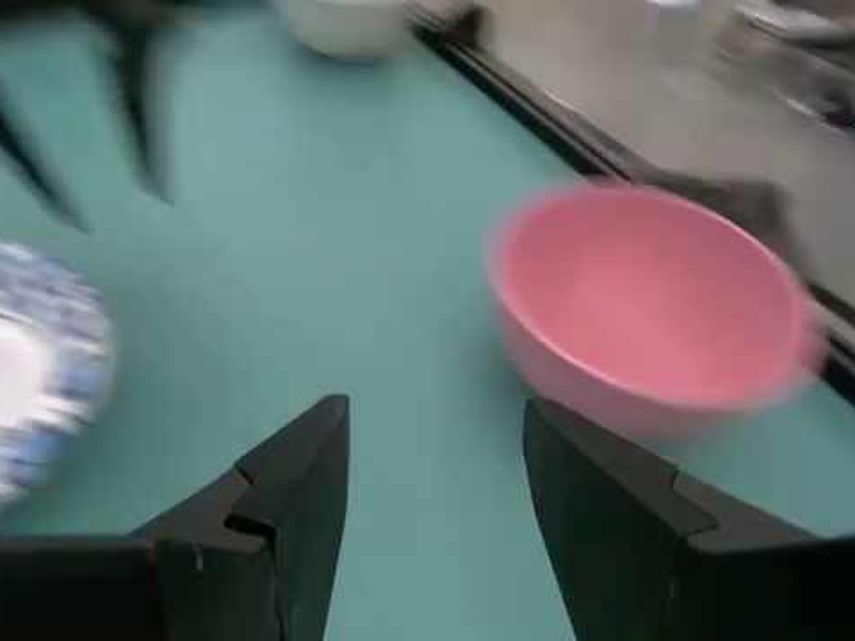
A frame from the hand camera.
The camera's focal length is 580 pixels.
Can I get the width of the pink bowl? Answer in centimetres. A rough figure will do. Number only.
14
